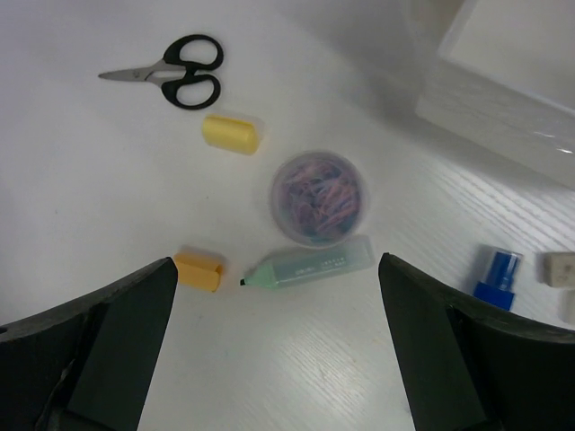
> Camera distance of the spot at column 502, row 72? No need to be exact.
23cm
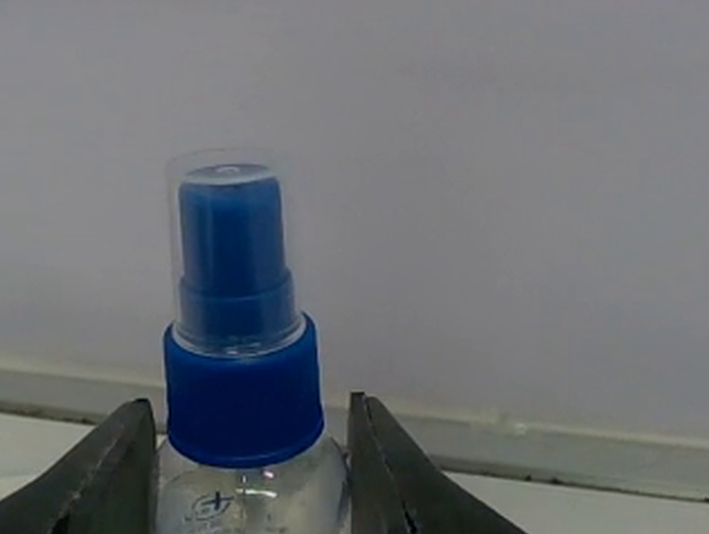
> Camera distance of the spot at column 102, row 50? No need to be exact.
34cm
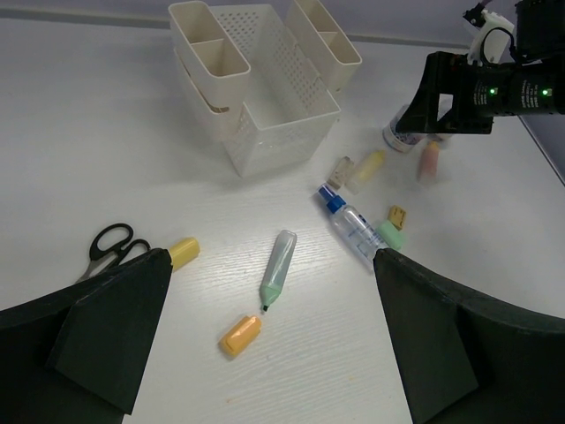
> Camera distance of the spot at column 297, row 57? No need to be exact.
46cm
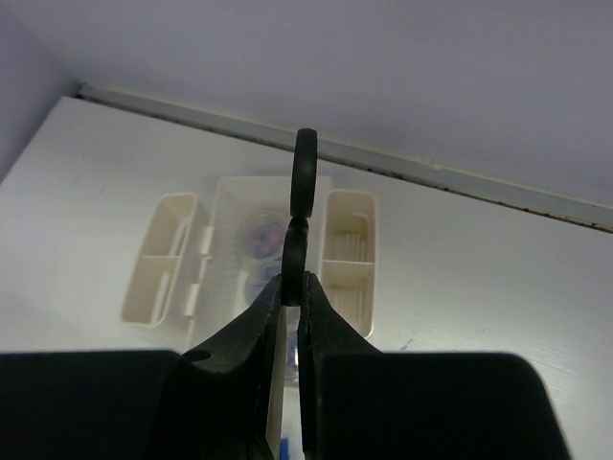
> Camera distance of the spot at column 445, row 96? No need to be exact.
38cm
